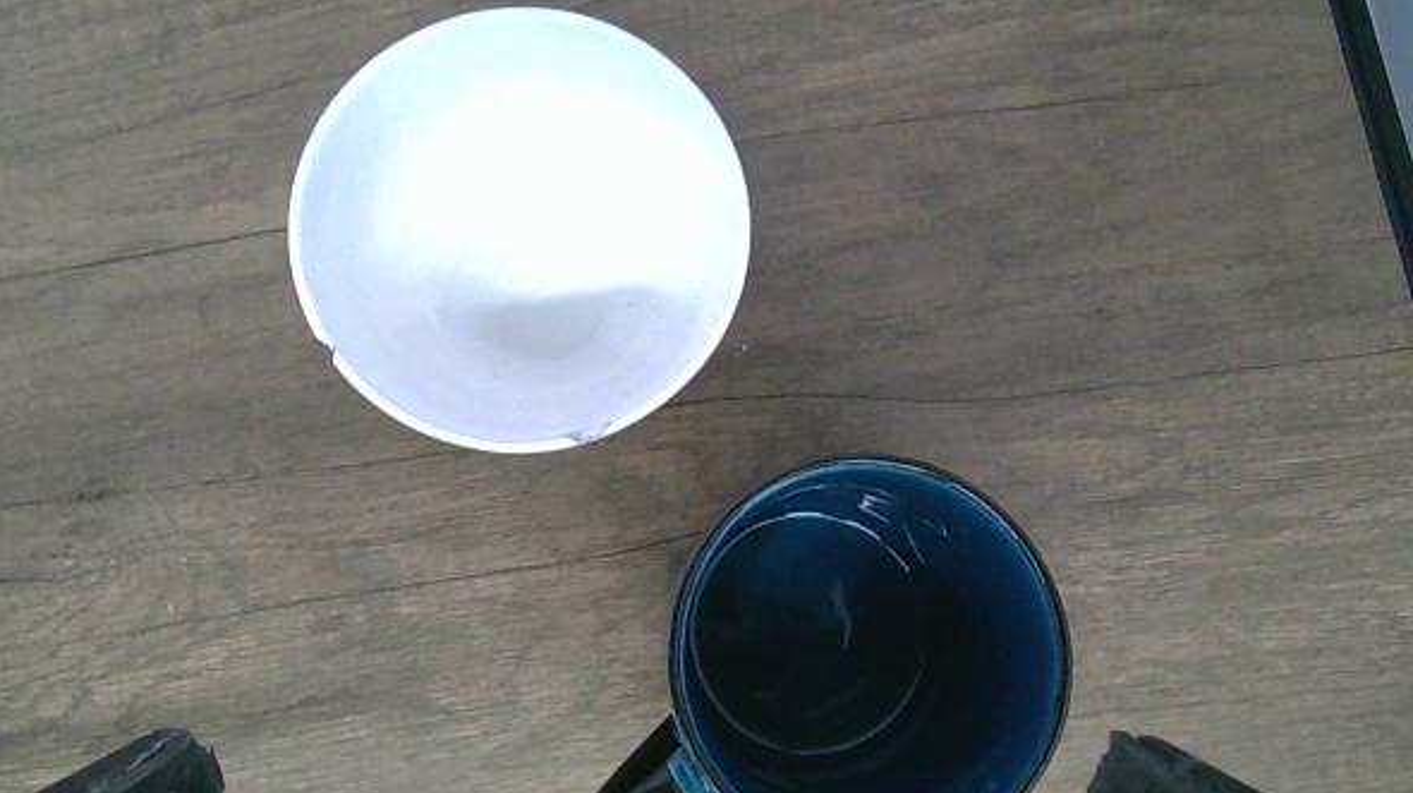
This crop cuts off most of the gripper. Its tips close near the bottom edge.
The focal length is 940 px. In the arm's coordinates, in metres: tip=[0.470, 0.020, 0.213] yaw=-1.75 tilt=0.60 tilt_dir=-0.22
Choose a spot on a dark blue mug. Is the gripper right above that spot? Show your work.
Dark blue mug: pixel (872, 655)
Where the gripper would land: (638, 666)
Gap right in the image ≈ 0.070 m
Gap up in the image ≈ 0.004 m
Image right, in the arm's axes = (cos(yaw), sin(yaw)) = (cos(-1.75), sin(-1.75)) = (-0.178, -0.984)
Image up, in the arm's axes = (-sin(yaw), cos(yaw)) = (0.984, -0.178)
Move = gap right · image right + gap up · image up = 0.070 · (-0.178, -0.984) + 0.004 · (0.984, -0.178) = (-0.009, -0.070) m
Goal = tip + move = (0.470, 0.020) + (-0.009, -0.070) = (0.461, -0.050) m
Distance to move = √((-0.009)² + (-0.070)²) = 0.071 m
Lined up (within 0.02 m)? 0.071 ≥ 0.02, so no
